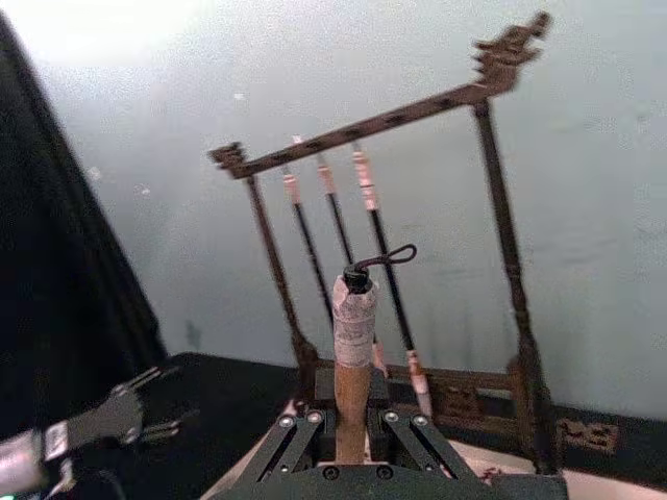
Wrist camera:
Query: Depth of the spot at pixel x=570, y=411 from the viewer? Give it in cm. Digits only.
Result: 43
Query: Need depth of the spot at pixel x=385, y=303 from the camera. Give it in cm. Digits only.
Result: 56
Query: Estimate depth: the spot at pixel x=566, y=216. Give it in cm. Digits only.
Result: 38
Query: the camera and the spot at pixel x=136, y=358 less than 160 centimetres apart?
Result: yep
